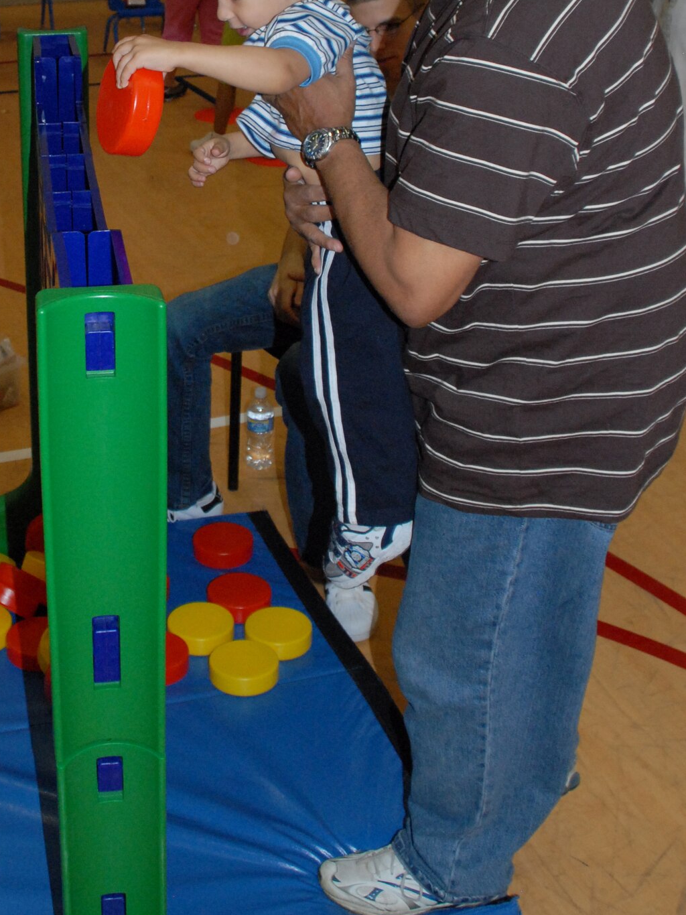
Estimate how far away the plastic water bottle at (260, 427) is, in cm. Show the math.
Endpoints: (262, 386), (258, 470)
Real size: about 23.3 cm
Size in the image = sqrt((262 - 258)^2 + (470 - 386)^2) = 84 px
Focal length: about 1150 px
Depth = focal length * real size / size in the image = 1150 * 23.3 / 84 = 319.0 cm
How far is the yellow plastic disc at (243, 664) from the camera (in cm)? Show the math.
Endpoints: (209, 667), (278, 667)
Real size: about 13.4 cm
Size in the image = 278 - 209 = 69 px
Depth = focal length * real size / size in the image = 1150 * 13.4 / 69 = 223.3 cm
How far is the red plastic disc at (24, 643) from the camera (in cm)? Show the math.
Endpoints: (28, 617), (28, 671)
Real size: about 10.4 cm
Size in the image = 671 - 617 = 54 px
Depth = focal length * real size / size in the image = 1150 * 10.4 / 54 = 221.5 cm
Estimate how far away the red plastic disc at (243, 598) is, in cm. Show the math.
Endpoints: (206, 596), (271, 596)
Real size: about 13.8 cm
Size in the image = 271 - 206 = 65 px
Depth = focal length * real size / size in the image = 1150 * 13.8 / 65 = 244.2 cm
